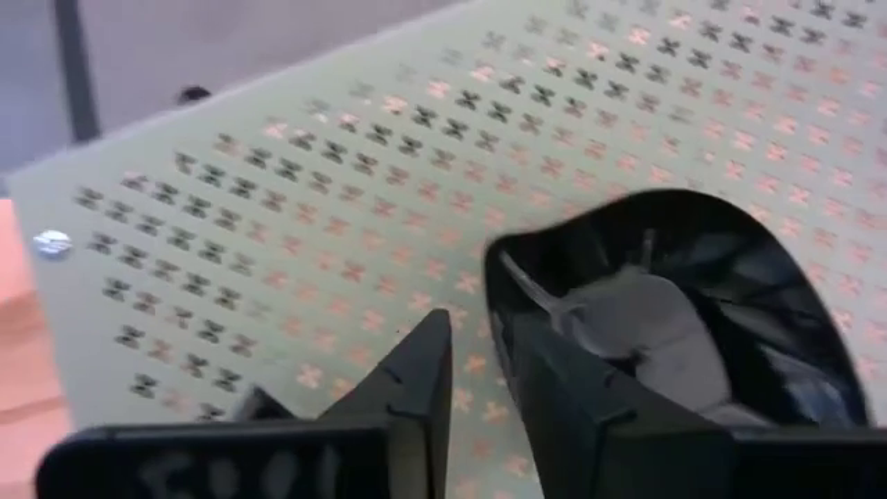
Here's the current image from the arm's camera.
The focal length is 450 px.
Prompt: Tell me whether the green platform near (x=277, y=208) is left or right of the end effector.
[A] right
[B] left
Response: B

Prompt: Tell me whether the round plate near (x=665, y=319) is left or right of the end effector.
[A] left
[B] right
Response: B

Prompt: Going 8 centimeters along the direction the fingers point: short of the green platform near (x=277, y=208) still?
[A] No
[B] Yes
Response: A

